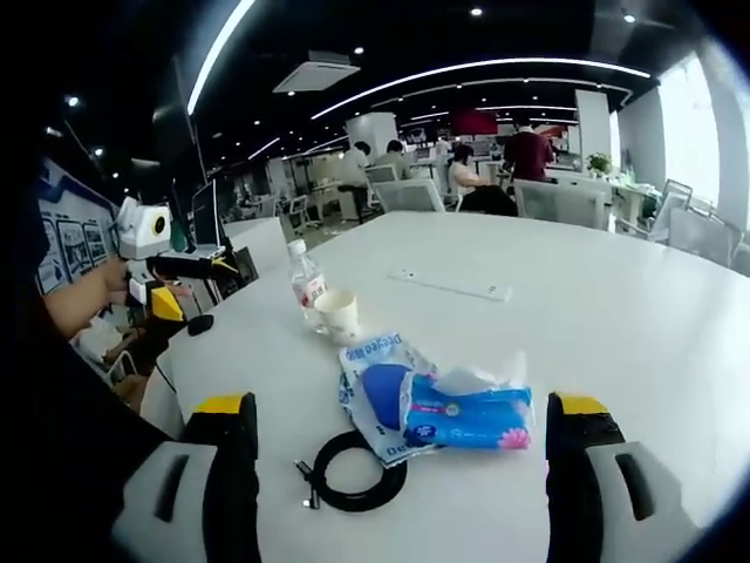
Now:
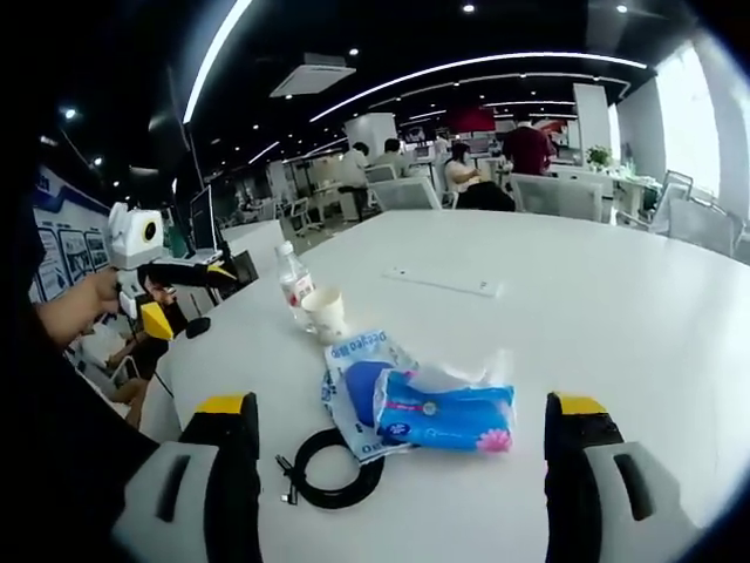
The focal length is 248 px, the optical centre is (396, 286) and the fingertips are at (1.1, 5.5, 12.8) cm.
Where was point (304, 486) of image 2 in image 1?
[324, 489]
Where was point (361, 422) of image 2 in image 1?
[383, 425]
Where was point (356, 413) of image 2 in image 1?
[376, 415]
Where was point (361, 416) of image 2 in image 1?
[382, 419]
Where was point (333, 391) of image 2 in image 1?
[350, 393]
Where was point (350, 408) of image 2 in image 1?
[370, 411]
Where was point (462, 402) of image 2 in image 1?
[483, 404]
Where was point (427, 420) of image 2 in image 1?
[451, 421]
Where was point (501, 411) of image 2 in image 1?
[518, 411]
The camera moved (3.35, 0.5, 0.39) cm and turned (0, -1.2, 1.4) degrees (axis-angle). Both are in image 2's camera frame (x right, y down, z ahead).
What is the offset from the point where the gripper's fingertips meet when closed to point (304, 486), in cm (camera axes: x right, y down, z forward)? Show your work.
Same point in image 1: (324, 489)
Lens distortion: too large to triangulate
Depth ≈ 18.9 cm
Right of the camera ≈ -10.0 cm
Down from the camera ≈ 21.7 cm
Offset = (right, down, depth) − fingertips = (-10.0, 21.7, 18.9) − (1.1, 5.5, 12.8) = (-11.1, 16.2, 6.1) cm
Is that point where the fingertips would close? no
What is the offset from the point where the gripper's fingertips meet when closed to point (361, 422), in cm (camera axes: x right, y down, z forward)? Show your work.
Same point in image 1: (383, 425)
Lens distortion: too large to triangulate
Depth ≈ 25.1 cm
Right of the camera ≈ -4.0 cm
Down from the camera ≈ 15.6 cm
Offset = (right, down, depth) − fingertips = (-4.0, 15.6, 25.1) − (1.1, 5.5, 12.8) = (-5.1, 10.1, 12.3) cm
Is that point where the fingertips would close? no
